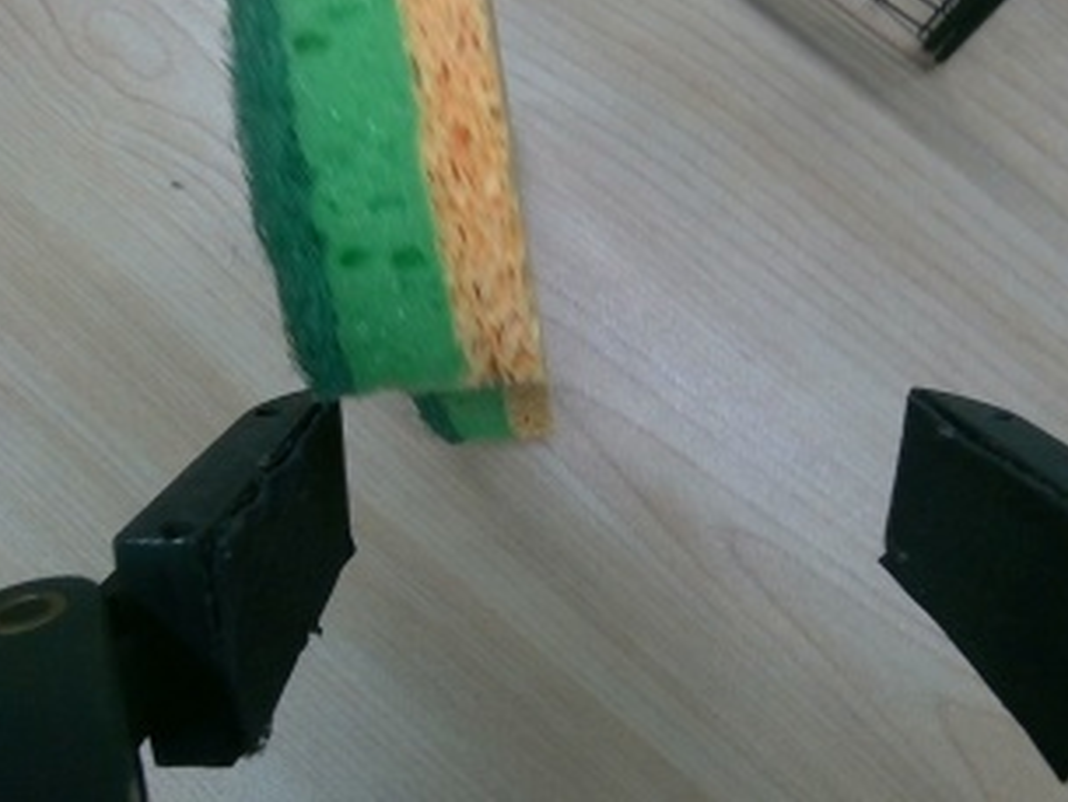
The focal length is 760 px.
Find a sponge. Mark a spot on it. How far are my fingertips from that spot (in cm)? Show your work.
Where the fingertips would meet: pixel (612, 425), depth: about 11.2 cm
Sponge: pixel (369, 103), depth: about 7.4 cm
Ahead = object depth - fingertip depth = 7.4 - 11.2 = -3.8 cm
Right of the fingertips: about -2.7 cm
Down from the fingertips: about -3.4 cm
Straight-line distance = sqrt(ahead^2 + right^2 + down^2) = sqrt((-3.8)^2 + (-2.7)^2 + (-3.4)^2) = 5.8 cm
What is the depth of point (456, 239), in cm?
7.5
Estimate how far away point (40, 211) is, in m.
0.181
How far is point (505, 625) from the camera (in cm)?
17.0
